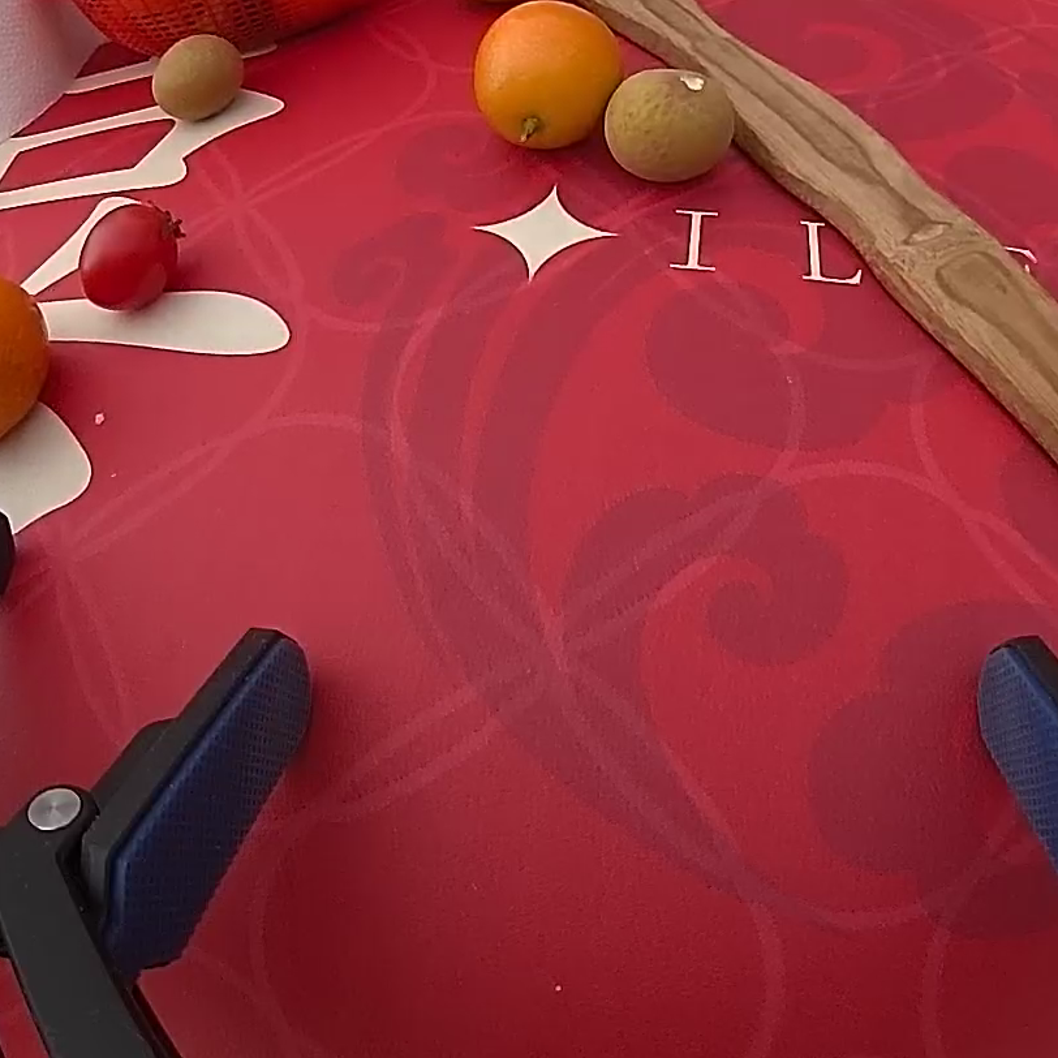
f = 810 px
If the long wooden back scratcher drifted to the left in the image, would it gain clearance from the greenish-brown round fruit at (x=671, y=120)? no
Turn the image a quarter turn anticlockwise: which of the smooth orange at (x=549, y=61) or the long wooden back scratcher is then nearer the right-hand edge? the long wooden back scratcher
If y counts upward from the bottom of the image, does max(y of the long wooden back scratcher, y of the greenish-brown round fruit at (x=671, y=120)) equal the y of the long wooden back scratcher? no
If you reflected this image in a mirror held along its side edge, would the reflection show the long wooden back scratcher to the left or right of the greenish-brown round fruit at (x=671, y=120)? left
